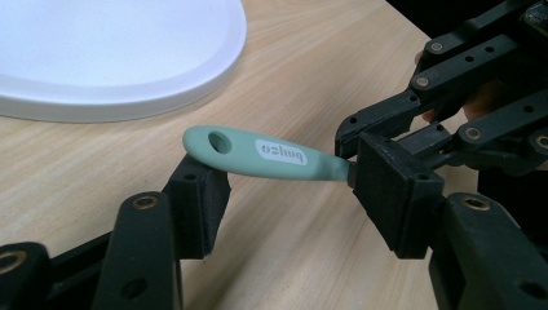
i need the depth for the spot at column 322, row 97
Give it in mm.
Relative to the camera, the spot at column 322, row 97 sits at a depth of 216 mm.

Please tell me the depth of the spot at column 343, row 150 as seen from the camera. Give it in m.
In camera coordinates, the spot at column 343, row 150 has a depth of 0.123 m.

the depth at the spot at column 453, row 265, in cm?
The spot at column 453, row 265 has a depth from the camera of 6.7 cm.

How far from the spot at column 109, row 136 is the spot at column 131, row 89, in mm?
The estimated distance from the spot at column 109, row 136 to the spot at column 131, row 89 is 25 mm.

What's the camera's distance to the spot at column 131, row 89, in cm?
Measured from the camera, the spot at column 131, row 89 is 13.4 cm away.

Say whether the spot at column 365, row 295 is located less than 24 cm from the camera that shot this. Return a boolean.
True

